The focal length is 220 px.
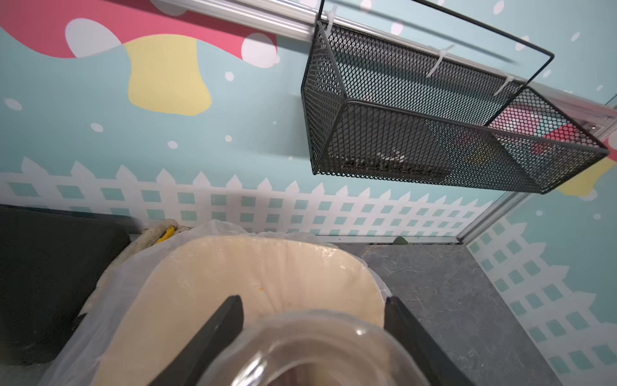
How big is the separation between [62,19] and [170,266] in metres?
0.288

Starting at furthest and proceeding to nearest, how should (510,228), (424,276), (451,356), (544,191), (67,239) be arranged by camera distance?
(510,228), (424,276), (451,356), (67,239), (544,191)

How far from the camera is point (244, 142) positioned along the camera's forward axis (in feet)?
1.249

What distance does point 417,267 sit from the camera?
0.589 m

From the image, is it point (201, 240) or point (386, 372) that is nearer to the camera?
point (386, 372)

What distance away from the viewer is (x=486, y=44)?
0.342 metres

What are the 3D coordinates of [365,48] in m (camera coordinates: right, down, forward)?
(0.069, -0.167, 0.277)

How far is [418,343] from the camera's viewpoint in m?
0.067

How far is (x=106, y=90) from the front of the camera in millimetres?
286

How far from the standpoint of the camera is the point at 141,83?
0.289m

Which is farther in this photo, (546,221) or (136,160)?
(546,221)

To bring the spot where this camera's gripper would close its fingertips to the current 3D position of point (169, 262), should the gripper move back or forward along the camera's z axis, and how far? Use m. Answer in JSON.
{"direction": "forward", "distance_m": 0.078}

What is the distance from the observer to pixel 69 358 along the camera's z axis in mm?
141

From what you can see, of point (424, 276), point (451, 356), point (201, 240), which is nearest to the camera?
point (201, 240)

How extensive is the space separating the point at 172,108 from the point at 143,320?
27.7 centimetres

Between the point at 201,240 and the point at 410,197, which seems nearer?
the point at 201,240

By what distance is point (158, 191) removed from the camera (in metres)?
0.412

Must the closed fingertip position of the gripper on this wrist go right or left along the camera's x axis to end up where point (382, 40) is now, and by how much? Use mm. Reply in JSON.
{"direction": "right", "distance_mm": 89}

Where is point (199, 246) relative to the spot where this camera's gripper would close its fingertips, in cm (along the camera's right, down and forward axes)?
(-10.0, -0.1, 9.5)

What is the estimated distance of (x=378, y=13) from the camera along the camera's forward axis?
0.961 ft

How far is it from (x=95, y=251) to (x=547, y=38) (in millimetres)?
813

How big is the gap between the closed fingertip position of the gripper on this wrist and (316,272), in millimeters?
147

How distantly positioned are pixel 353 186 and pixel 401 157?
0.289m

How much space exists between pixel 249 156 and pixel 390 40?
279 mm

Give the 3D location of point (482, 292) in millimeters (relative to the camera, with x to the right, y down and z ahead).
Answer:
(470, 272, 593)

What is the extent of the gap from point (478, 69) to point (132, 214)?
66.3 centimetres

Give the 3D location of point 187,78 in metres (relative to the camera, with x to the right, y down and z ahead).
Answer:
(-0.173, -0.140, 0.298)
